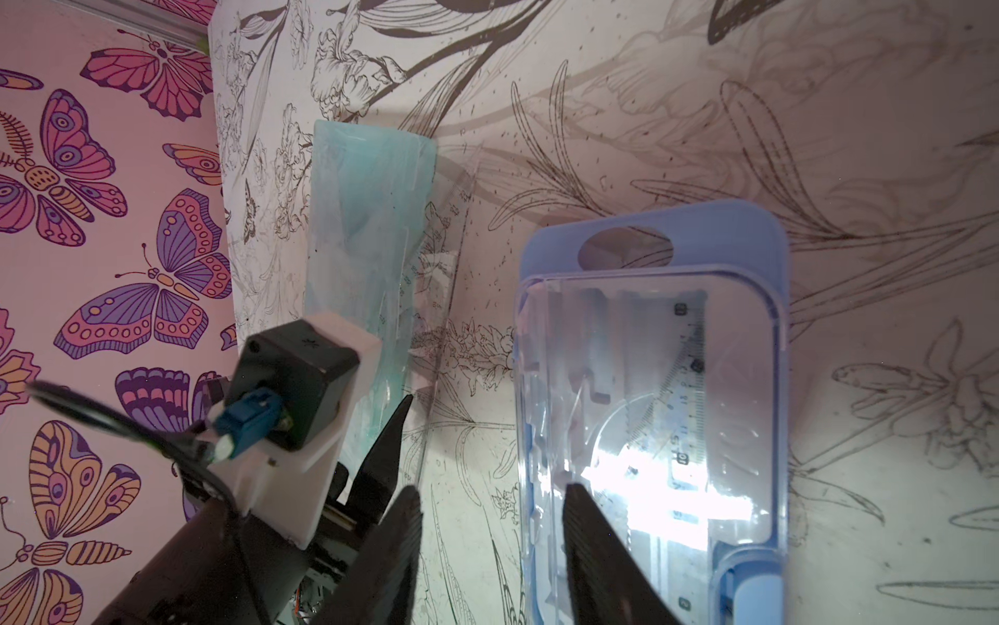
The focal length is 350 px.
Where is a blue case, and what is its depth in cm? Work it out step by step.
Pixel: (650, 354)
Edge pixels: (517, 411), (786, 413)
Size in pixels = sqrt((786 - 517)**2 + (413 - 411)**2) = 269 px
Actual size ~ 10.6 cm
Depth = focal length * actual size / size in pixels = 350 * 10.6 / 269 = 13.8 cm
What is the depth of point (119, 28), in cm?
56.4
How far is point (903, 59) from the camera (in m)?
0.098
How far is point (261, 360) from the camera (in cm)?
12.8
